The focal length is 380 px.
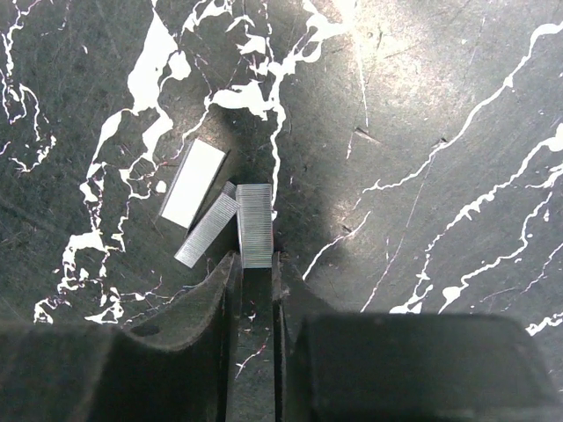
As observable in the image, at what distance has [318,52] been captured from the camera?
0.122 metres

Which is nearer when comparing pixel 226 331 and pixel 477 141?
pixel 226 331

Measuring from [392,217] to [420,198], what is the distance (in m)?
0.012

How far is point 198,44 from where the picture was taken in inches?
4.81

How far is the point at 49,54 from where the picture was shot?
4.88 inches

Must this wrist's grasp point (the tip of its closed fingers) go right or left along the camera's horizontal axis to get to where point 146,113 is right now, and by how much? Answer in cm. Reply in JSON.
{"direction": "left", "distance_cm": 3.7}

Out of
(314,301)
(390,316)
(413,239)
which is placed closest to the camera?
(390,316)

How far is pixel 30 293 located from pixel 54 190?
0.052m

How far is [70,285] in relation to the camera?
0.159 meters

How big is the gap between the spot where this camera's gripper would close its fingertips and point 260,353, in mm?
50

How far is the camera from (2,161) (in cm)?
13.8

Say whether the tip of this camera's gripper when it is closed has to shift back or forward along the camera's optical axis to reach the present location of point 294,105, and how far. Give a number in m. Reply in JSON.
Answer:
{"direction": "back", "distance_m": 0.020}

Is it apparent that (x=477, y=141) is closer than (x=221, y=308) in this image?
No

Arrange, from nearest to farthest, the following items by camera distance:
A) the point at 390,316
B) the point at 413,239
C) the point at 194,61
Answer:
the point at 390,316 < the point at 194,61 < the point at 413,239

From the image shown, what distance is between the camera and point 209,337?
8.1 centimetres

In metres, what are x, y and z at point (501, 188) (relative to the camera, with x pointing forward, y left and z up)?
(0.139, -0.080, 0.008)

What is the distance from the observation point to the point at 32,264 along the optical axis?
15.5 cm

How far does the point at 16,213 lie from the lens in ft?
0.480

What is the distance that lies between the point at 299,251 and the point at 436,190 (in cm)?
5.6

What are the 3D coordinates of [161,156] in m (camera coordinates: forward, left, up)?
(0.137, 0.043, 0.020)

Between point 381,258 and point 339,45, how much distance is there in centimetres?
8.0

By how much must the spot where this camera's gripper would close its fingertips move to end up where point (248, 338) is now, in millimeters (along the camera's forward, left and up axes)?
(19, 5, -37)

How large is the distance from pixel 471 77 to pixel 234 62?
7.8 cm

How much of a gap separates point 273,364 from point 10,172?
0.133m

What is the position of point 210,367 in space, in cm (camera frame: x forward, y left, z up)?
(8.1, 1.5, -3.3)

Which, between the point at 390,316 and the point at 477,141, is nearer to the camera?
the point at 390,316

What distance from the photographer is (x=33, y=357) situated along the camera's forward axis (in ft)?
0.104
